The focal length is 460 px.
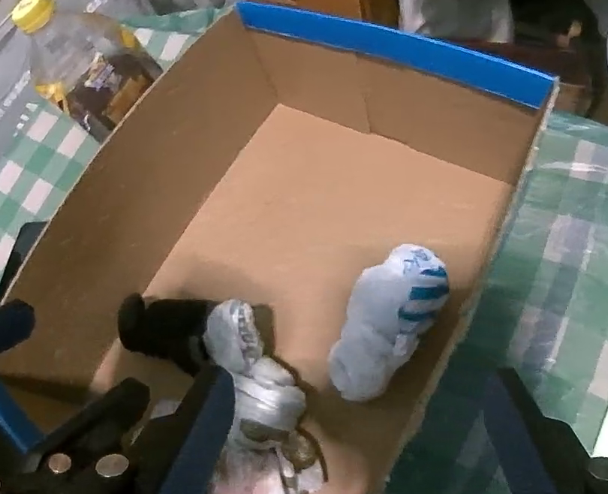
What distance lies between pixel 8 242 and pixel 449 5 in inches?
27.24

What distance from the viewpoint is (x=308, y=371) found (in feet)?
0.93

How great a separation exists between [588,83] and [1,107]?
2.609 feet

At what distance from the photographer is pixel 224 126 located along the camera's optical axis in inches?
13.52

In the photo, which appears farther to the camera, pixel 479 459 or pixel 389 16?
pixel 389 16

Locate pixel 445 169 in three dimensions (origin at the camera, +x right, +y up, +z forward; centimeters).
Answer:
(10.1, 5.7, 31.9)

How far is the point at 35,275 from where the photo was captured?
248mm

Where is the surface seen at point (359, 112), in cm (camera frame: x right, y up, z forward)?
(3.9, 10.0, 33.2)

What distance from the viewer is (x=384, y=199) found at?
32.2cm

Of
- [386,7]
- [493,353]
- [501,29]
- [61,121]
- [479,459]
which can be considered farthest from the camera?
[386,7]

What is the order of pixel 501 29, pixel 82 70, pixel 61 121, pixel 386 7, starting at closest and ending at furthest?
pixel 82 70 < pixel 61 121 < pixel 501 29 < pixel 386 7

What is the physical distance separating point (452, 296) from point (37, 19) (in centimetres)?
33.3

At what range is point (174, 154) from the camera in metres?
0.31

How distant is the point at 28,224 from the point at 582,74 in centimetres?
75.1

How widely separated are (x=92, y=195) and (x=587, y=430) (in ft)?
1.09

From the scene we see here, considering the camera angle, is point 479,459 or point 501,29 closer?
point 479,459

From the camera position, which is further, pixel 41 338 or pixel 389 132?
pixel 389 132

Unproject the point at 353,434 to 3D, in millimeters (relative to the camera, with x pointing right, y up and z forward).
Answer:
(28, -112, 259)

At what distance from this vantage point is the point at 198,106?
31.4 cm

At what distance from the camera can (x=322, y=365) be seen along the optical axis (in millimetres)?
283

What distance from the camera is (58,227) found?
253 millimetres

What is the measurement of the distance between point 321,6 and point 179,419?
846 mm

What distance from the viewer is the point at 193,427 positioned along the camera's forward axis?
0.293 feet
